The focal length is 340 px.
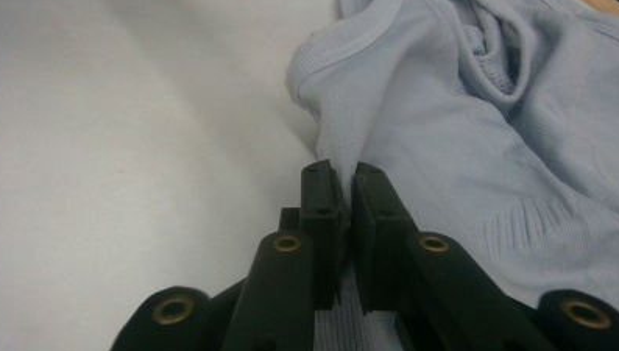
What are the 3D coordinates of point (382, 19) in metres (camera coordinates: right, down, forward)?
(0.030, -0.064, 0.138)

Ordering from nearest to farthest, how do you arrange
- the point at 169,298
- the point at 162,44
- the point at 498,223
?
1. the point at 169,298
2. the point at 498,223
3. the point at 162,44

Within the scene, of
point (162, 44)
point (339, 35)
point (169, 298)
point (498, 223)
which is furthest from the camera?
point (162, 44)

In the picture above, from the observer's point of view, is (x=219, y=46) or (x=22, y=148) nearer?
(x=22, y=148)

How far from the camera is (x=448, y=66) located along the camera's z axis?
0.177 m

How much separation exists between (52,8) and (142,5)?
1.97 inches

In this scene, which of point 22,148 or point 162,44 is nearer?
point 22,148

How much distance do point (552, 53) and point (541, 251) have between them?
0.127m

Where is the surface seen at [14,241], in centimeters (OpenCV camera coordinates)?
(-12.3, 2.7, 13.9)

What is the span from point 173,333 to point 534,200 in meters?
0.159

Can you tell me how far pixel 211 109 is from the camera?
186mm

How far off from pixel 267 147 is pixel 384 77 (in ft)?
0.265

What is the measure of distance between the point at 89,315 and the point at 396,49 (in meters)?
0.161

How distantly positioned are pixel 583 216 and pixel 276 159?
0.140m

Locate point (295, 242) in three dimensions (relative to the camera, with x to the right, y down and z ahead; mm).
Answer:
(-3, 14, 72)

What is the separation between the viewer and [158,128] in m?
0.175

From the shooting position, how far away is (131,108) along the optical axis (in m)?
0.177

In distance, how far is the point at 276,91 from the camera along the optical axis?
20.0 cm

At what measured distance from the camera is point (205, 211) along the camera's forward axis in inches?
6.26

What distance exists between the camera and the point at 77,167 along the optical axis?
158mm

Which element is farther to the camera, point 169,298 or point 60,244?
point 60,244

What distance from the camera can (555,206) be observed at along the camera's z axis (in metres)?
0.148

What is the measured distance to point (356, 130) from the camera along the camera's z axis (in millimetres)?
105
